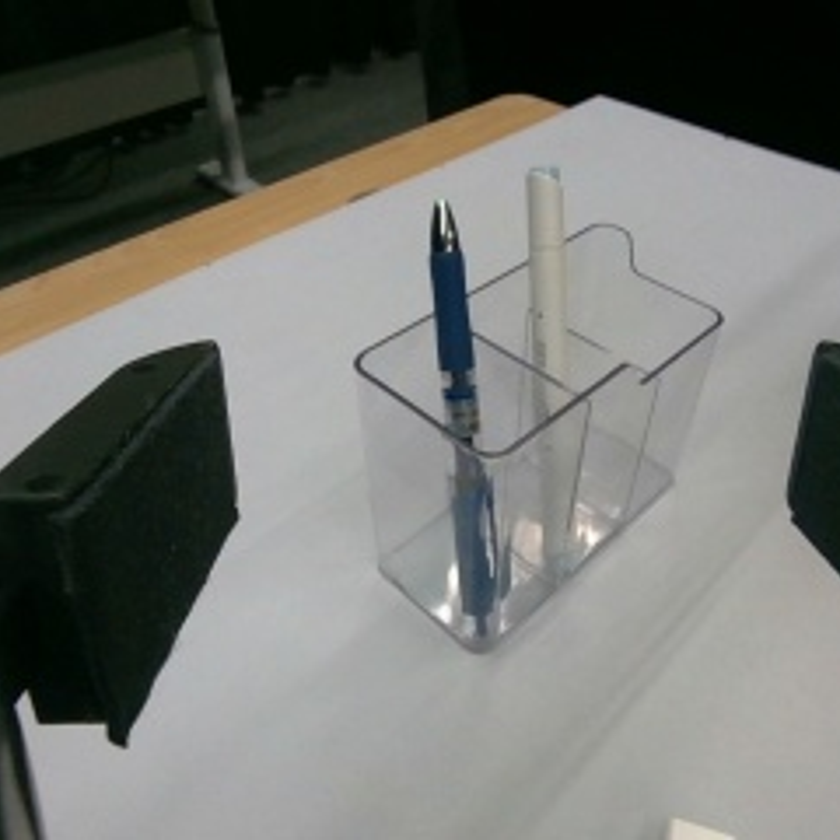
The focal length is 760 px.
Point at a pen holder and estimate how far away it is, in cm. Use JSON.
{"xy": [498, 509], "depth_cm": 22.1}
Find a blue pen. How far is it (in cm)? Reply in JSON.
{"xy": [446, 260], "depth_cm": 24.2}
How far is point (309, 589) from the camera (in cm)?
29.5
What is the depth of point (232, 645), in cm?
27.8
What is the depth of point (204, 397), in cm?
9.4
